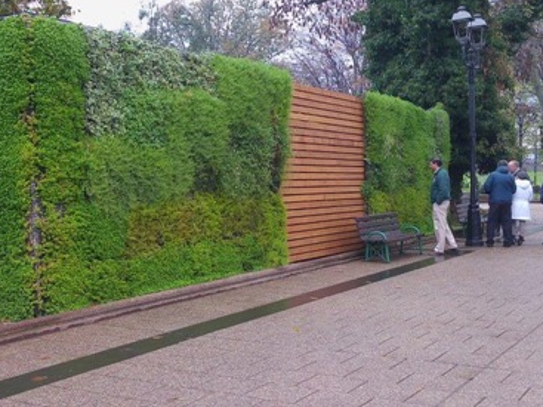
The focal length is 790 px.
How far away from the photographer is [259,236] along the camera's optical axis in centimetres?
1218

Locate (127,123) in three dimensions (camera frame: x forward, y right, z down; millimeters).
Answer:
(9514, -1729, -962)

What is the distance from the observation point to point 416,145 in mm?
17493

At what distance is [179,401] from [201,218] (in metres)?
5.50

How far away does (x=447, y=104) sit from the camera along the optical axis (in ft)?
64.2

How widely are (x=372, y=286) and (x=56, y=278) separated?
185 inches

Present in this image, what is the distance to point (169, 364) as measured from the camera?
6.70 metres

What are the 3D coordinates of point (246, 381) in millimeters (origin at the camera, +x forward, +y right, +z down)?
(6140, -195, 1373)

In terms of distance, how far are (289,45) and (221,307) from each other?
31496 millimetres

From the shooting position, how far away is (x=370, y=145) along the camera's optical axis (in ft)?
51.3

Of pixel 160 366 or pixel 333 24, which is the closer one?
pixel 160 366

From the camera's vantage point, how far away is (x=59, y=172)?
844 centimetres

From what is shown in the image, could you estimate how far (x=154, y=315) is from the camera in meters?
8.99

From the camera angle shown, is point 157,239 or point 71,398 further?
point 157,239

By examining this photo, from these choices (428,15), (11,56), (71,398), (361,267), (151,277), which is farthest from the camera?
(428,15)

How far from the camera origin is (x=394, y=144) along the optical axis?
646 inches

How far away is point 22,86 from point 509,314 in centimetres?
585

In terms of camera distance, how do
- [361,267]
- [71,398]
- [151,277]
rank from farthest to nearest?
[361,267]
[151,277]
[71,398]

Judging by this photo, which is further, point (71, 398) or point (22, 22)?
point (22, 22)

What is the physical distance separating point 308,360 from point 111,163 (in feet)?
12.0

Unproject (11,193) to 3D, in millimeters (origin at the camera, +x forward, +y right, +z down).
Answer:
(8161, -2704, -107)

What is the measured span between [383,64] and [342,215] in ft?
23.8

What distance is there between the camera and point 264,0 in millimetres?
24589
